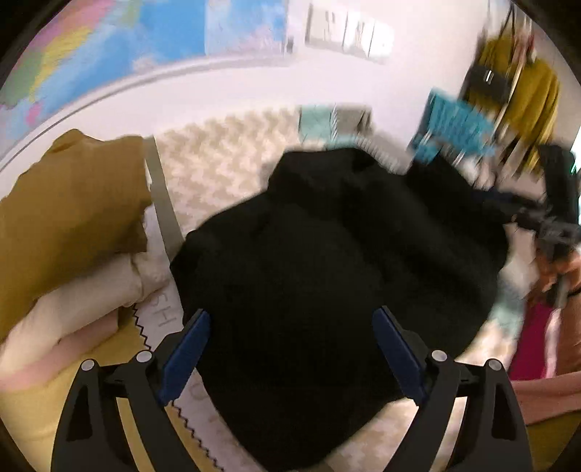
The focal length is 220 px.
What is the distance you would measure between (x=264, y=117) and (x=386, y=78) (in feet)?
1.182

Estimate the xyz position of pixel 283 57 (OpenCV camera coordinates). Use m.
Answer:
(-0.013, -0.315, 0.268)

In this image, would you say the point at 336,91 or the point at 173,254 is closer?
the point at 173,254

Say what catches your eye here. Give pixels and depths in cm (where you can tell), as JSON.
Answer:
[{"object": "black garment", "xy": [326, 261]}, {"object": "patterned bedspread", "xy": [224, 160], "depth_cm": 28.2}]

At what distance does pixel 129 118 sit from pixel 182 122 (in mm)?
85

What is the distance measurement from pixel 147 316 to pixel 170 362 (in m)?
0.112

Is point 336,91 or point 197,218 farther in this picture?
point 336,91

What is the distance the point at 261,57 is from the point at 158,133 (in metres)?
0.196

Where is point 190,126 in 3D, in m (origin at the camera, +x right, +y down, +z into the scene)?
(-0.149, -0.178, 0.267)

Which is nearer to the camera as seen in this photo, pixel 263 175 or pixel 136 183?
pixel 136 183

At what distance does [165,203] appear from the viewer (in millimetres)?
225

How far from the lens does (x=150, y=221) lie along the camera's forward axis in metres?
0.209

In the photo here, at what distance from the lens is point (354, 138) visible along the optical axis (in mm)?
433

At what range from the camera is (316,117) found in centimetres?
37.8

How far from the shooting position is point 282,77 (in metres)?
0.298

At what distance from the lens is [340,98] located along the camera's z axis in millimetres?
390

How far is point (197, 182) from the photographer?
0.248 m

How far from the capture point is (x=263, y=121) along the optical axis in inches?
12.94
